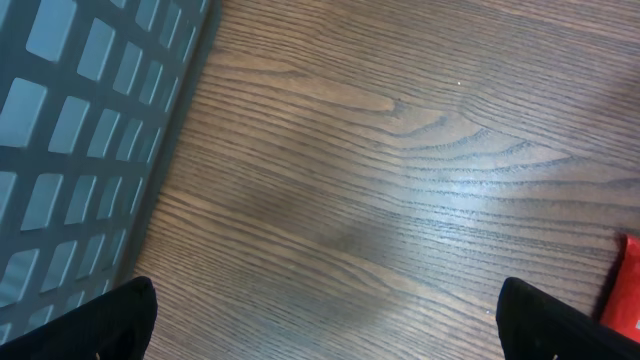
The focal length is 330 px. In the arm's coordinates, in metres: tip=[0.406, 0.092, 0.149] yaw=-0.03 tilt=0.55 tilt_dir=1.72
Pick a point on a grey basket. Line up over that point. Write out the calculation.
Grey basket: pixel (103, 58)
Going straight down, the gripper lands at: (342, 241)
Error right in the picture ≈ -0.108 m
Error up in the picture ≈ 0.094 m
Picture right, in the arm's axes = (cos(yaw), sin(yaw)) = (cos(-0.03), sin(-0.03)) = (1.000, -0.030)
Picture up, in the arm's axes = (-sin(yaw), cos(yaw)) = (0.030, 1.000)
Move = error right · picture right + error up · picture up = -0.108 · (1.000, -0.030) + 0.094 · (0.030, 1.000) = (-0.105, 0.097) m
New position = tip + move = (0.406, 0.092) + (-0.105, 0.097) = (0.301, 0.189) m
Distance to move = √((-0.105)² + 0.097²) = 0.143 m
Lined up already (within 0.02 m)? 0.143 ≥ 0.02, so no
